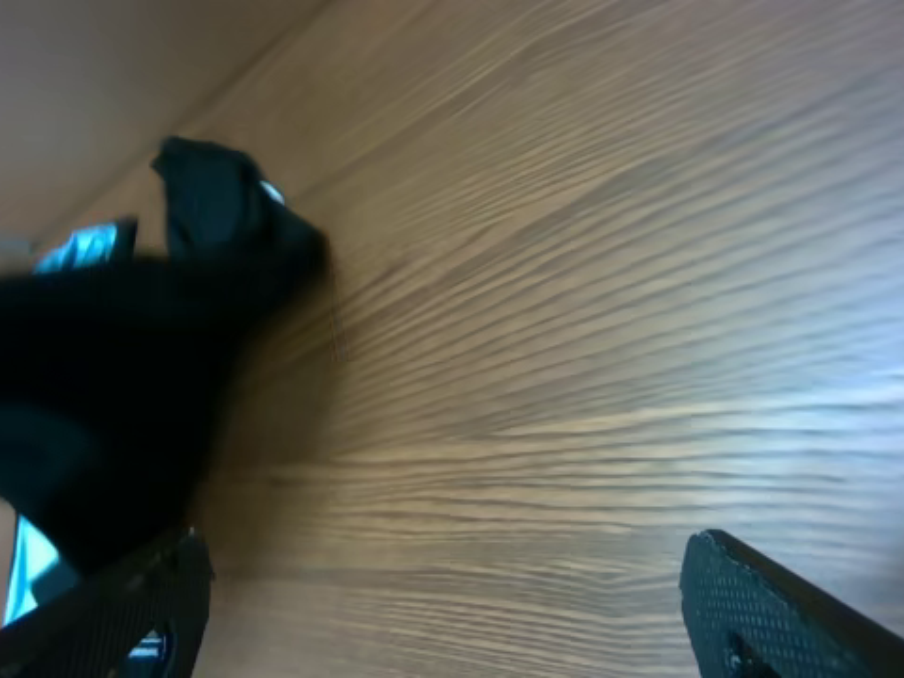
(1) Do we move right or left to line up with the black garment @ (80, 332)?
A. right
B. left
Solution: B.
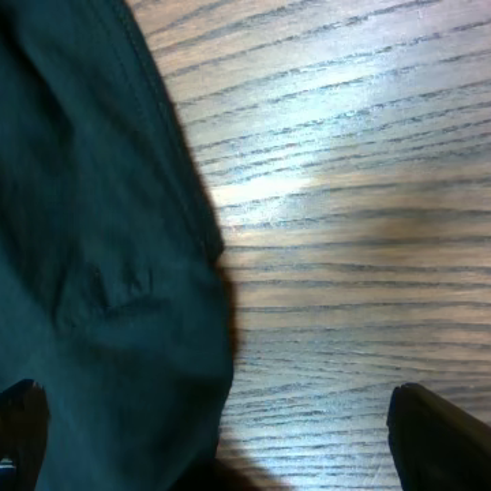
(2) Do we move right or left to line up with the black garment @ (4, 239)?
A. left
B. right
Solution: A.
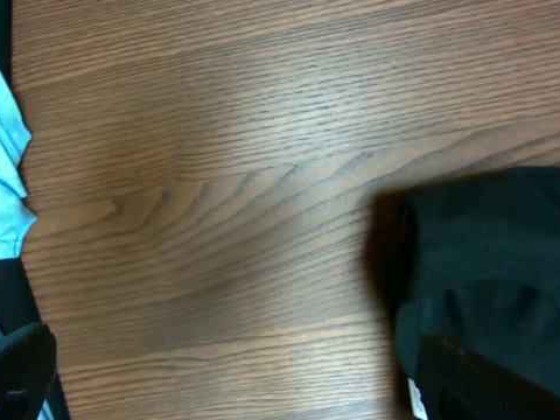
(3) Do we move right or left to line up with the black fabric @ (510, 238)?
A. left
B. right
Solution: B.
